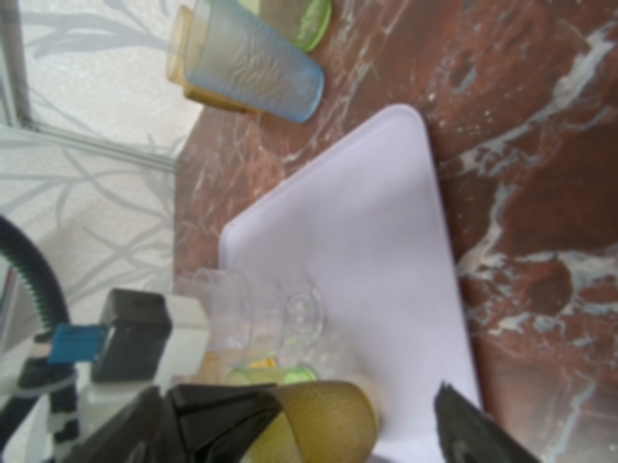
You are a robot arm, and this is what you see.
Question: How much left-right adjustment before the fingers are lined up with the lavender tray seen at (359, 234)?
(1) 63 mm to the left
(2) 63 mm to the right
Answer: (2)

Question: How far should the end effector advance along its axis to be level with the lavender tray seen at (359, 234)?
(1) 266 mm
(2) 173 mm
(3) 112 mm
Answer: (2)

